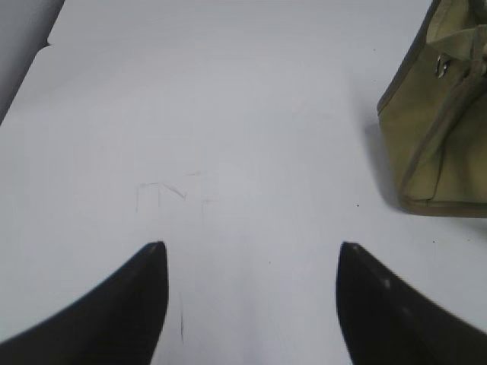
What is the remaining forward travel for the fingers to reach the yellow bag near x=438, y=128? Use cm. 23.2
Is the yellow bag near x=438, y=128 leftward or rightward of the gripper? right
